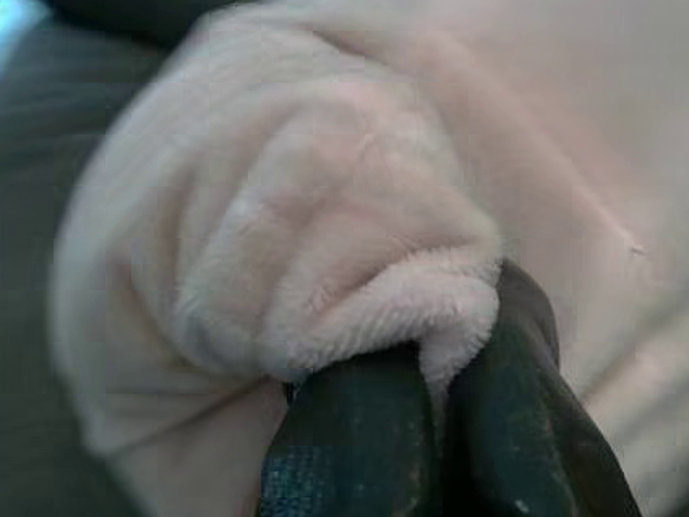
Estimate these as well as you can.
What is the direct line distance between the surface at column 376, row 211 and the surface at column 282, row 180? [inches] 0.4 inches
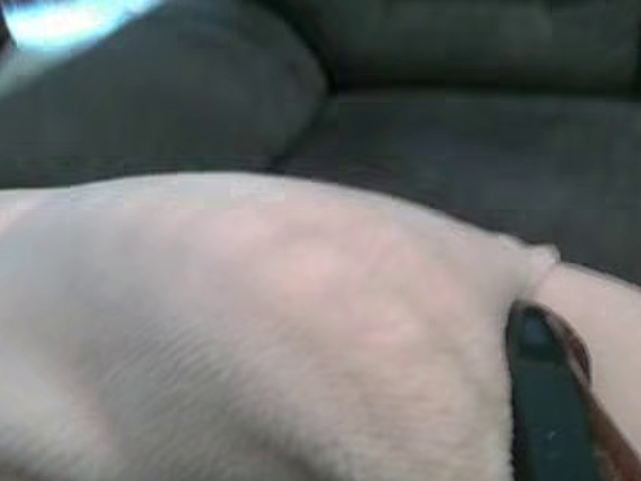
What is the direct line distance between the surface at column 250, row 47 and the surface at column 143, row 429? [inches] 34.2 inches
